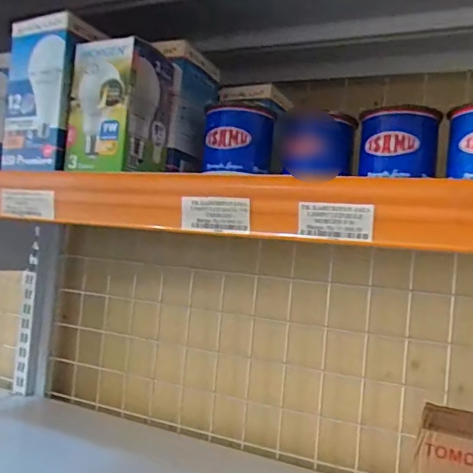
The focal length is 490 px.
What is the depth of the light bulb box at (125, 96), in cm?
43.3
